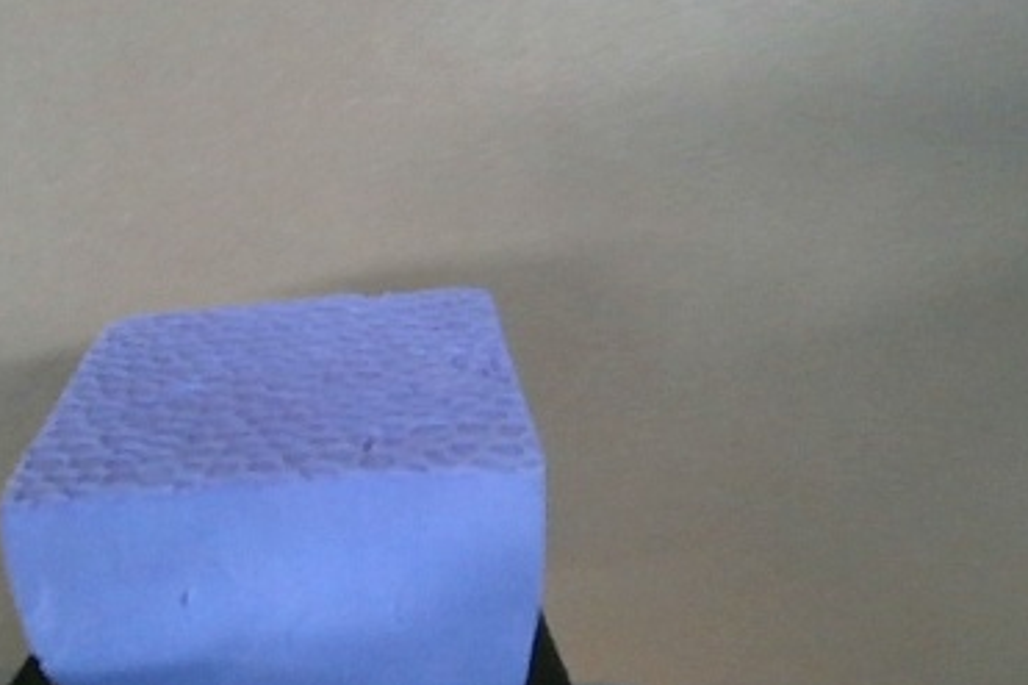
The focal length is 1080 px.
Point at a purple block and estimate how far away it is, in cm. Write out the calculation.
Pixel: (272, 503)
Edge pixels: (18, 600), (539, 444)
Apparent size = √((539 − 18)² + (600 − 444)²) = 544 px
Actual size ≈ 5.9 cm
Depth = focal length × actual size / apparent size = 1080 × 5.9 / 544 = 11.7 cm
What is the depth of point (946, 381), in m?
0.236
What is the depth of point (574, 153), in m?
0.222
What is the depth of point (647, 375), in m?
0.228
